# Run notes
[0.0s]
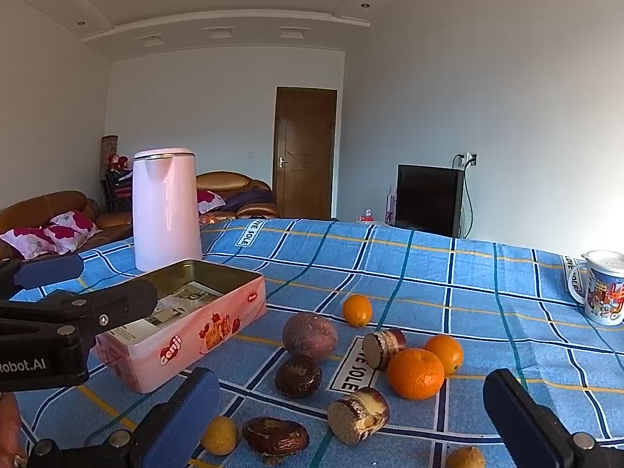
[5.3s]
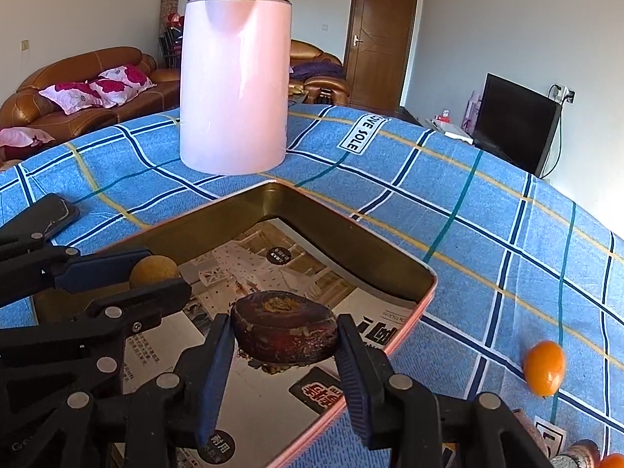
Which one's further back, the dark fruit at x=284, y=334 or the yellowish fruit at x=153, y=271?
yellowish fruit
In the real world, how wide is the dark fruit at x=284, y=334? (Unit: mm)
36
